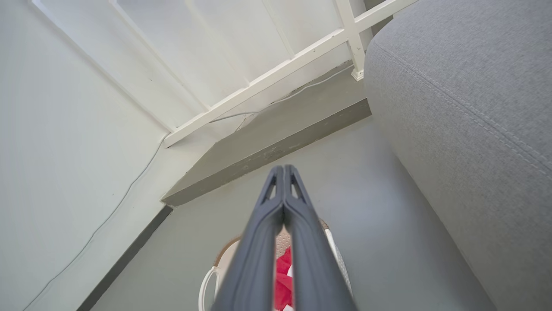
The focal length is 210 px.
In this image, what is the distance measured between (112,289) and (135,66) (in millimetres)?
907

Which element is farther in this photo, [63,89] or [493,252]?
[63,89]

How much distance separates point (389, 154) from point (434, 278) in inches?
12.20

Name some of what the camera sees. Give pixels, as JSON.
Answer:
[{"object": "basket", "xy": [207, 280]}]

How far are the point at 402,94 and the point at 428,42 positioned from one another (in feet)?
0.238

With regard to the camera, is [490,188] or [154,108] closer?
[490,188]

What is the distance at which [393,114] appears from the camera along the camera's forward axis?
1.115ft

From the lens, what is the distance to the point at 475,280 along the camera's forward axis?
331 mm

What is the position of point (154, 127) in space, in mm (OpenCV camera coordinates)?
(-510, -111, 878)

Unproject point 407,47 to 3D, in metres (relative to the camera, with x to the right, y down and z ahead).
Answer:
(0.194, -0.156, 0.307)

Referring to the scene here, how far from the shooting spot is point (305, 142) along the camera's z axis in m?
0.778

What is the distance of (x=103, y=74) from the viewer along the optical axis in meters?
0.732

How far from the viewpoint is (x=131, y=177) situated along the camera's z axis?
86.0 centimetres

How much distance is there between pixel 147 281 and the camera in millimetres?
759

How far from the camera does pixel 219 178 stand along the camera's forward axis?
881 millimetres

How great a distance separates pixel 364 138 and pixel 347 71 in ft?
1.113

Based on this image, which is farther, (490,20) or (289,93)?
(289,93)

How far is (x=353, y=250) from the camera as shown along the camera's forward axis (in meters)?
0.465
